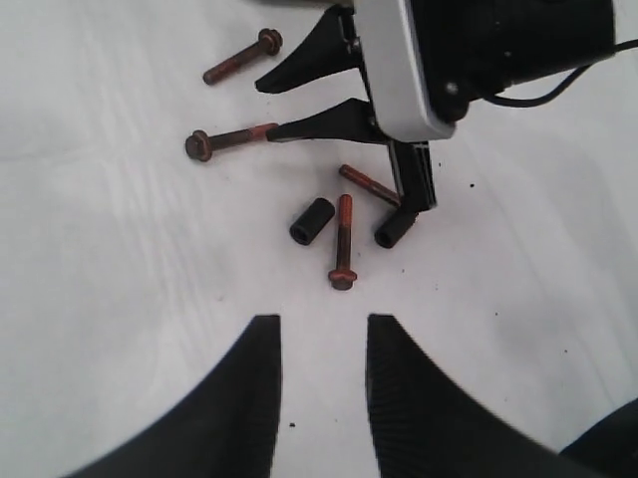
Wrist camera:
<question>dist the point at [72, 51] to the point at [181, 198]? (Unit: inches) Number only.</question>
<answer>4.4</answer>
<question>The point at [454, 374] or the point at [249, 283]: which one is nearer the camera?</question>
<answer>point at [249, 283]</answer>
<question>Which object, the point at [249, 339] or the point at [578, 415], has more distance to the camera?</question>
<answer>point at [578, 415]</answer>
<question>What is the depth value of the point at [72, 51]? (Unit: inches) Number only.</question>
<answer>12.0</answer>
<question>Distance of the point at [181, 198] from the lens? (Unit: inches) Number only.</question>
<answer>12.2</answer>
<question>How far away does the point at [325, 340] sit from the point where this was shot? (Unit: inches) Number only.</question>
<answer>13.0</answer>
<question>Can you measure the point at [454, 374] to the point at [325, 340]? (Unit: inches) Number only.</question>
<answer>4.6</answer>
